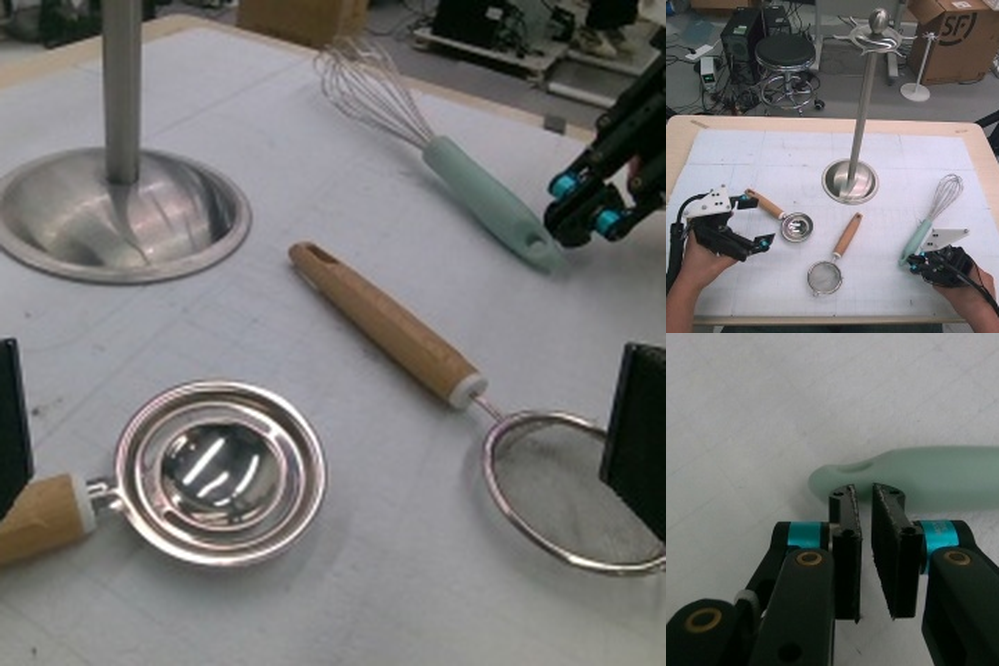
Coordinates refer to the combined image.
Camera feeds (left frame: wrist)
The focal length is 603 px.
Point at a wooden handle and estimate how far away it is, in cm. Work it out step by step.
Pixel: (381, 326)
Edge pixels: (370, 338), (400, 305)
Apparent span = √((400 - 370)² + (338 - 305)²) = 45 px
Actual span ≈ 2.0 cm
Distance from the camera = focal length · actual span / apparent span = 603 · 2.0 / 45 = 26.8 cm
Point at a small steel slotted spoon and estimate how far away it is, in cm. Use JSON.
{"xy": [223, 472], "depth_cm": 20.1}
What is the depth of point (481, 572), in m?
0.20
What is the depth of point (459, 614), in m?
0.19
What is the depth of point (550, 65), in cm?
284.5
